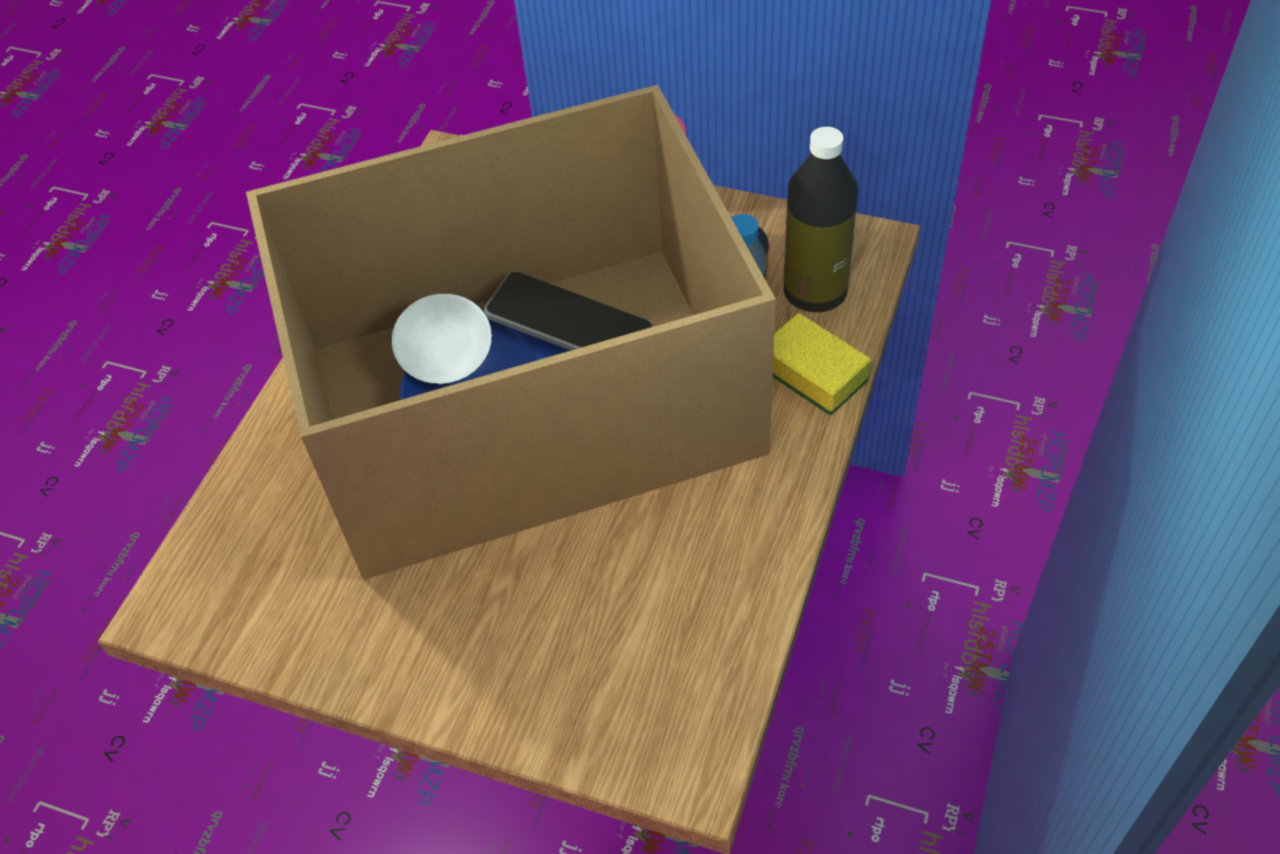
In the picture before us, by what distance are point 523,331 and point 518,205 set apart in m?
0.130

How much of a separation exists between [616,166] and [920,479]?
1.147 meters

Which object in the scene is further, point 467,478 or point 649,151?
point 649,151

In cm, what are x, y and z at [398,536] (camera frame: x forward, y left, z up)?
(117.6, 21.5, -9.8)

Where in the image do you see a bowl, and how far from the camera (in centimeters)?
(441, 338), 130.8 centimeters

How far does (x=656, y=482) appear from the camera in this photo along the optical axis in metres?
1.244

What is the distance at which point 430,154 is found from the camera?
1.236 meters

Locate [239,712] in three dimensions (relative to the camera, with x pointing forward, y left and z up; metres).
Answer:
(2.091, 0.635, -0.453)

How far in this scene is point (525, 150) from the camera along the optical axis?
1269 mm

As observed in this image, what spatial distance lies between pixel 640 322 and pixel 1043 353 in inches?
52.73

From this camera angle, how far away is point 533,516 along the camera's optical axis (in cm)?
122.1

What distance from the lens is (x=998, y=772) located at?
180.3 centimetres

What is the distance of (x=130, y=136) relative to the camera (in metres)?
2.963

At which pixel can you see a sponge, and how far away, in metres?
[818,364], 1.289 metres

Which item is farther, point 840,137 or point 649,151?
point 649,151

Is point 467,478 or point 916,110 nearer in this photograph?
point 467,478

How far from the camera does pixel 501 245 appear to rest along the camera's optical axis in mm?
1354

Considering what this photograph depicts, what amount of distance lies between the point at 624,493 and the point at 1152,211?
1.819 meters

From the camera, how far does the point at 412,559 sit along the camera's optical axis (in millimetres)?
1210
